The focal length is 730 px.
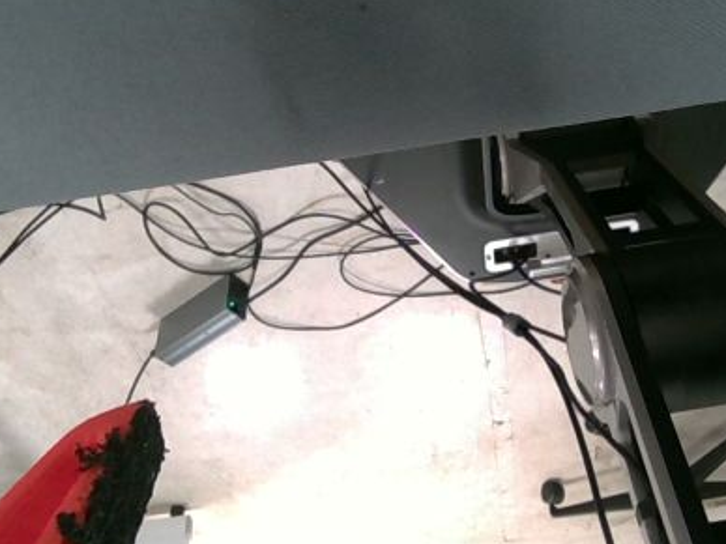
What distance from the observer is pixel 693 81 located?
7.42 inches

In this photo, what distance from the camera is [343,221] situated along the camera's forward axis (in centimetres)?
130.2

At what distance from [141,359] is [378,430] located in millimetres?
573

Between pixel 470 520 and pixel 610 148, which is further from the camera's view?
pixel 470 520

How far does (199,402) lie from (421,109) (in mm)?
1526

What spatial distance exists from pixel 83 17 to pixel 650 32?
13.7 cm

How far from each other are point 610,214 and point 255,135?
0.609 meters

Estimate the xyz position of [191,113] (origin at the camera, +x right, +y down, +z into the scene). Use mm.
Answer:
(-43, -41, 187)

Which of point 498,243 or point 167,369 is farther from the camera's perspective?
point 167,369

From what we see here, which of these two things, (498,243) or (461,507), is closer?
(498,243)

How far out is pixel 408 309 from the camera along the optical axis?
57.58 inches

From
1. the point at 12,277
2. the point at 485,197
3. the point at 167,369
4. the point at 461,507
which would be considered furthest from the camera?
the point at 461,507

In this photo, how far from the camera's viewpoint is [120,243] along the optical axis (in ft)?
4.326

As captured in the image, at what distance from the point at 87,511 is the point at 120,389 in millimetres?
1610

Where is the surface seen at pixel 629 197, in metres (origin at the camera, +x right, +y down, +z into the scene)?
(0.276, -0.078, 0.739)

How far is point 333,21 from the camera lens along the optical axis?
173 millimetres

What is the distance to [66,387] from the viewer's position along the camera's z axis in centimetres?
158.3

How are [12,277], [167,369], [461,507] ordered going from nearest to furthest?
[12,277]
[167,369]
[461,507]

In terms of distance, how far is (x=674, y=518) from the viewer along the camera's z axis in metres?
0.387

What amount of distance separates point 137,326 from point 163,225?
0.883 ft

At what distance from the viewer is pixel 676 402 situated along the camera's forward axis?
1.562ft

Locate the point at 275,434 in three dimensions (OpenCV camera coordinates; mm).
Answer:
(-203, 383, 1730)

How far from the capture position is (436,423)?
1.727 m
